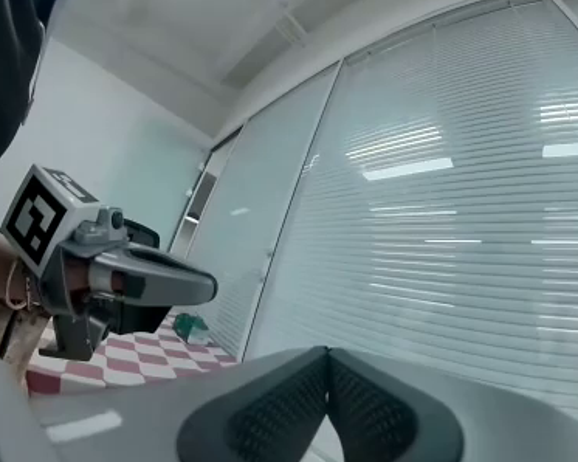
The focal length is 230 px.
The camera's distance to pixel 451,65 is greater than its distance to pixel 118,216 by 38.9 cm.
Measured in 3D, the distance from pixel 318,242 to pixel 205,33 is 340.1 cm.
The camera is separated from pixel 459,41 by 60.7 cm.
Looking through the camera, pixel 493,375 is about 27.6 cm away.
